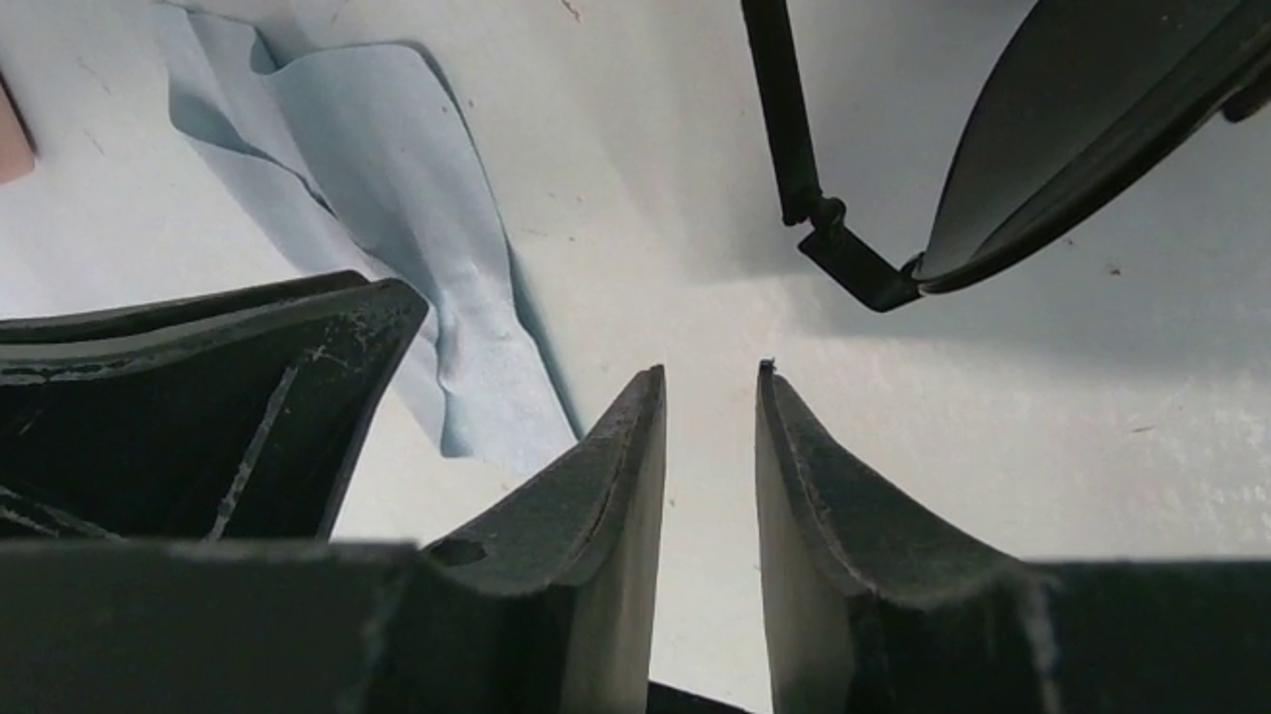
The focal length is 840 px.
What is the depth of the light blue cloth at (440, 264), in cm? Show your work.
Physical span ≈ 12.7 cm
Endpoints: (244, 24), (566, 418)
Apparent span = √((566 - 244)² + (418 - 24)²) = 509 px
Distance = focal length × physical span / apparent span = 840 × 12.7 / 509 = 21.0 cm
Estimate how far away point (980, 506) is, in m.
0.159
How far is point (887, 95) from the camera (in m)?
0.123
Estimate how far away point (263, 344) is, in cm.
17.2
